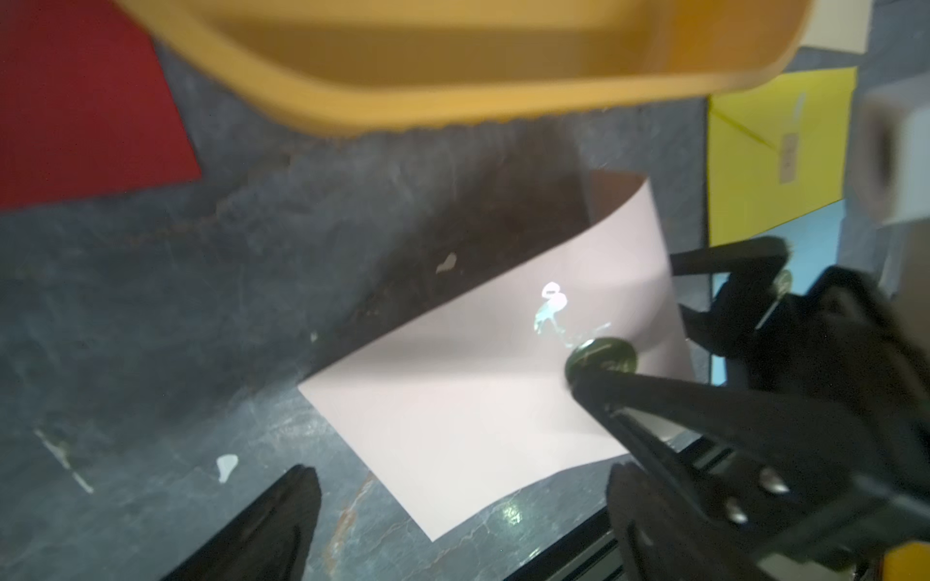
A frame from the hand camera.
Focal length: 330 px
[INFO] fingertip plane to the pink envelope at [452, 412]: 40 mm
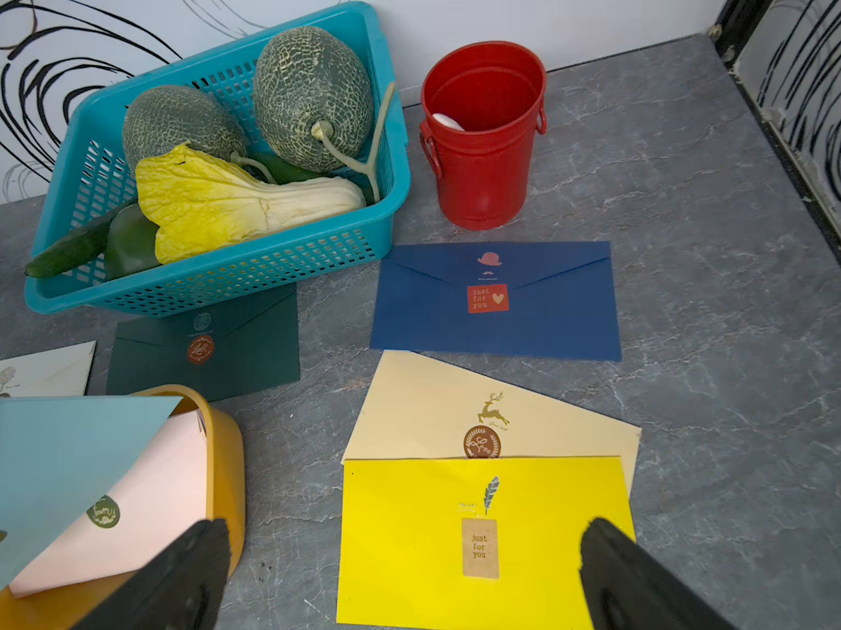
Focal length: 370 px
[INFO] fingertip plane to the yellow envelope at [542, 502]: 136 mm
